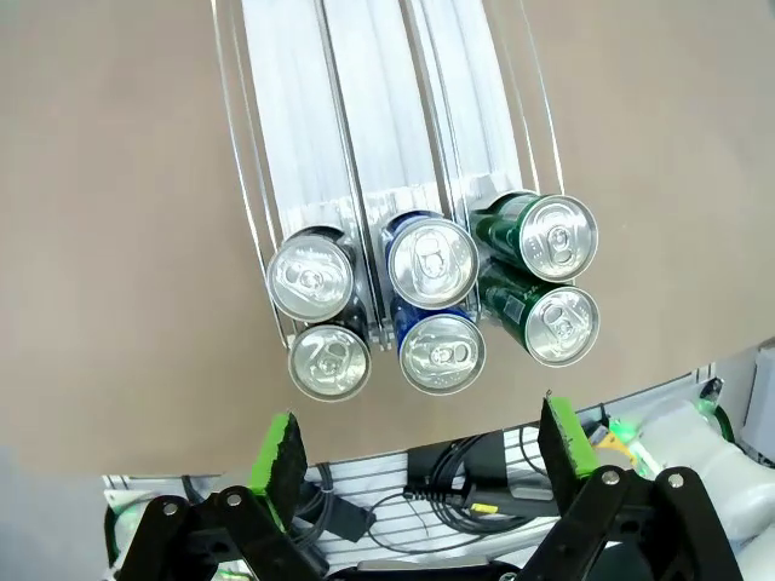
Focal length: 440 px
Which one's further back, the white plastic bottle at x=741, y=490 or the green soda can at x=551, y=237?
white plastic bottle
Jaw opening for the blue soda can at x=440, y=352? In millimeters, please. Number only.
51
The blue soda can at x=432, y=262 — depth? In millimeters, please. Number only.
242
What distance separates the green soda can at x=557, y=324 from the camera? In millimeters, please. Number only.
253
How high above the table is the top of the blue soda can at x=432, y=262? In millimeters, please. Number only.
144
